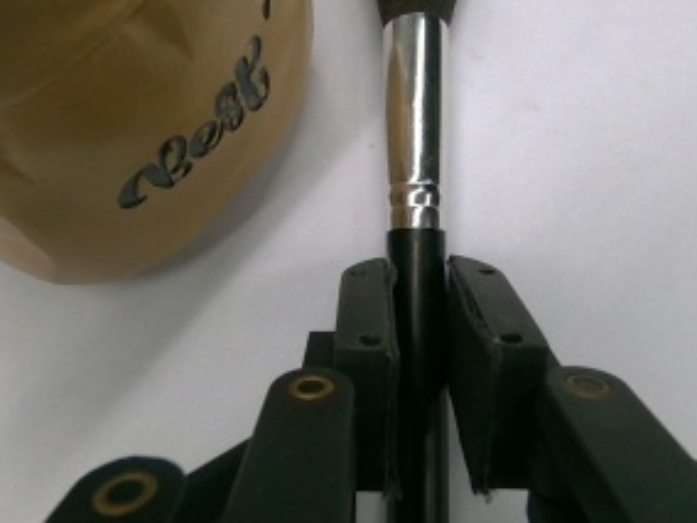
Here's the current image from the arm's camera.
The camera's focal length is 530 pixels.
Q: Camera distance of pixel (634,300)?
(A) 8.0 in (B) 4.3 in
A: (B) 4.3 in
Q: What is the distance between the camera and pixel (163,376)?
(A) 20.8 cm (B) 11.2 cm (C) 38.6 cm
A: (B) 11.2 cm
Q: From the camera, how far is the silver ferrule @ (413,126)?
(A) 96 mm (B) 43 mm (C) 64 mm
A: (A) 96 mm
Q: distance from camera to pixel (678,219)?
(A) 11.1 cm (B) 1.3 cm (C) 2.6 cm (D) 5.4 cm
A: (A) 11.1 cm
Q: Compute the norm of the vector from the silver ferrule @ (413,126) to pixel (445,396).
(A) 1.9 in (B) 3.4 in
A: (A) 1.9 in
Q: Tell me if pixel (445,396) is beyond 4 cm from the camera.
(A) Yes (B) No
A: (A) Yes
